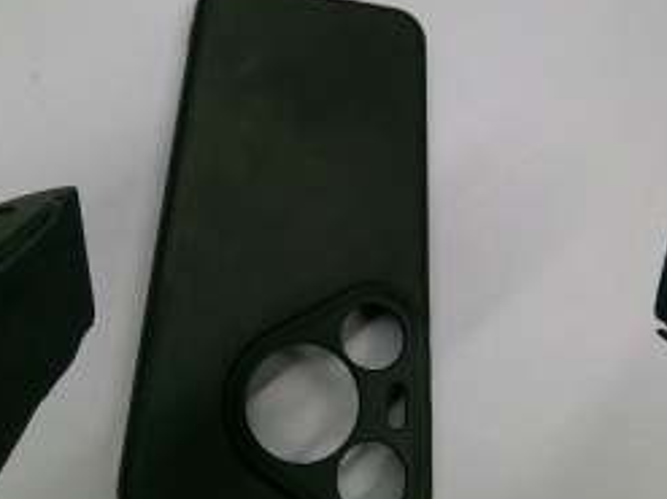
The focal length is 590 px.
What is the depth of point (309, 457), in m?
0.156
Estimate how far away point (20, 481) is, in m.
0.140
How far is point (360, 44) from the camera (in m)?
0.193
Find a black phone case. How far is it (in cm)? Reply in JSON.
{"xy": [284, 249], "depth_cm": 16.3}
